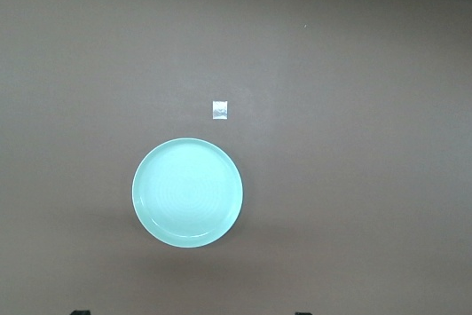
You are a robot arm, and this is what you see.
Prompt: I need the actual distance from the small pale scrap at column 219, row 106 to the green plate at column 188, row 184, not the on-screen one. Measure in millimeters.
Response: Approximately 141 millimeters.

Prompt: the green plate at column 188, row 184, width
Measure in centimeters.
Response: 18.4 centimeters, roughly.

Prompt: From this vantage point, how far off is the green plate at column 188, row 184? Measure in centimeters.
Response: Approximately 58.6 centimeters.

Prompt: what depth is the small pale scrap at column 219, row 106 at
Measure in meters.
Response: I'd estimate 0.573 meters.

